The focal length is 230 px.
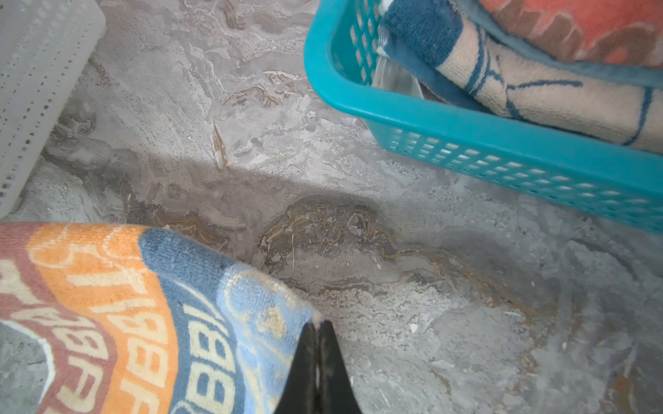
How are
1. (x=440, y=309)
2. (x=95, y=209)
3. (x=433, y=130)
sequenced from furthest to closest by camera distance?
(x=95, y=209)
(x=440, y=309)
(x=433, y=130)

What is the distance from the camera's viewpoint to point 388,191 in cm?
19.4

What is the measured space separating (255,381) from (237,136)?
0.20 meters

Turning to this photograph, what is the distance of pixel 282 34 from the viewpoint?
0.25 metres

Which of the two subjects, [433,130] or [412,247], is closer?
[433,130]

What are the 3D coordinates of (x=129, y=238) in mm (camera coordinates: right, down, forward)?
(-103, 19, 128)

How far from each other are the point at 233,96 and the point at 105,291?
0.642 feet

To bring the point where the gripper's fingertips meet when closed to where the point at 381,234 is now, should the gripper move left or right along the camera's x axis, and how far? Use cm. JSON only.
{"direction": "right", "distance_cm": 5.4}

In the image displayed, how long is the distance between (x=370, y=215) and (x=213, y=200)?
0.15 metres

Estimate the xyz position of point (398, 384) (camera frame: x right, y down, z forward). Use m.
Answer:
(0.059, 0.121, 0.164)

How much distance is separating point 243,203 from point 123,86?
0.23 metres

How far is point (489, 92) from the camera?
0.15 m

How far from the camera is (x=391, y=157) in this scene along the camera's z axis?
200mm

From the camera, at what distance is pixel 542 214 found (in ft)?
0.55

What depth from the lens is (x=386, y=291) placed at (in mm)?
178

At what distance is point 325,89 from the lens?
0.348 feet

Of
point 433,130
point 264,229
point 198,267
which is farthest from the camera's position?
point 264,229

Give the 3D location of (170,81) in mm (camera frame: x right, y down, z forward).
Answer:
(-171, -135, 274)

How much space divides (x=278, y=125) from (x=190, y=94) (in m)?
0.12

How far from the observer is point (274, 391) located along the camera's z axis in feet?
0.38

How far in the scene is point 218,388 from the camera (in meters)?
0.15

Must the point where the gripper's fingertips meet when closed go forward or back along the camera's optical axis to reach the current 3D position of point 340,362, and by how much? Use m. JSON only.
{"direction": "back", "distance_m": 0.023}

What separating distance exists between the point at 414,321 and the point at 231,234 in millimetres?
166

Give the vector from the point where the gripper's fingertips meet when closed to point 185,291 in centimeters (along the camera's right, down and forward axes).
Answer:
(-7.1, -0.5, 3.3)

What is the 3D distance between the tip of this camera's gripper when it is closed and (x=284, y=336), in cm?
1.6

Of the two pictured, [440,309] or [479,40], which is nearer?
[479,40]

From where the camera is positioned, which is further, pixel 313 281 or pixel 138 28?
pixel 138 28
